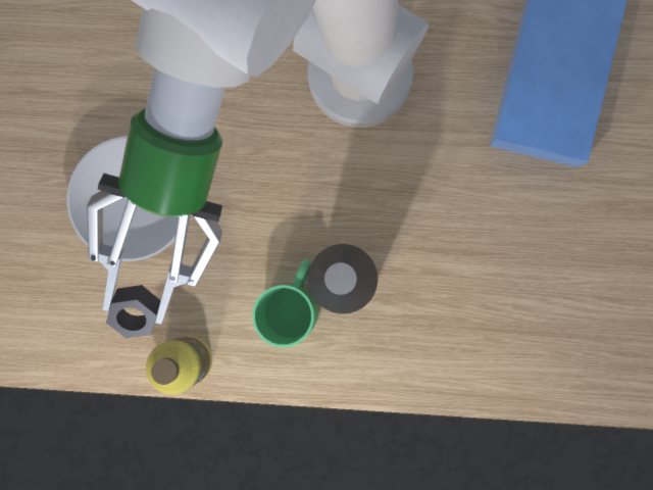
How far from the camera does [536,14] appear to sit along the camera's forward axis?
0.99 meters

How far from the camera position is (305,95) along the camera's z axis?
104.3cm

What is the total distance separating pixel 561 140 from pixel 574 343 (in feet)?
0.86

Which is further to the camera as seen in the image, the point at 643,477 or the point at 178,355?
the point at 643,477

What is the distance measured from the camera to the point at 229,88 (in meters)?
1.05

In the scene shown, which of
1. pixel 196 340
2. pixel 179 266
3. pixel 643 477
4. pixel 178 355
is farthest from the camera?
pixel 643 477

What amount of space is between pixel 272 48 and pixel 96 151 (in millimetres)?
553

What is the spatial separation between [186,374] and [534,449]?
1274 millimetres

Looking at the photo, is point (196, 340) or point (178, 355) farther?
point (196, 340)

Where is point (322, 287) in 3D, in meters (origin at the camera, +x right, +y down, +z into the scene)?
(-0.004, 0.044, 0.807)

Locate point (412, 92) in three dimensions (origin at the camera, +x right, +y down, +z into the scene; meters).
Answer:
(0.115, -0.203, 1.037)

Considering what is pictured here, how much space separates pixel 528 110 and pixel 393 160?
18.3 cm

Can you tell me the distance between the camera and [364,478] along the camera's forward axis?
1.95 metres

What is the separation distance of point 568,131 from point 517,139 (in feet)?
0.21

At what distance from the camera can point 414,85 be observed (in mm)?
1038

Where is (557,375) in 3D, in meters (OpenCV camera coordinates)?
(0.301, 0.169, 1.013)

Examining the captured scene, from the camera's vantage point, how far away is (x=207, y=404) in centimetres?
197.8

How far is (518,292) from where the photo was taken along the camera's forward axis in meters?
1.02

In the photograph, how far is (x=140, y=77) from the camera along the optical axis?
1.05 metres

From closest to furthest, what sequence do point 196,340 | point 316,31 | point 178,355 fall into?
point 316,31 → point 178,355 → point 196,340

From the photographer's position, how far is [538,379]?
101.4 cm

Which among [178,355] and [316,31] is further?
[178,355]

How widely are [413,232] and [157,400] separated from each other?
3.853 feet
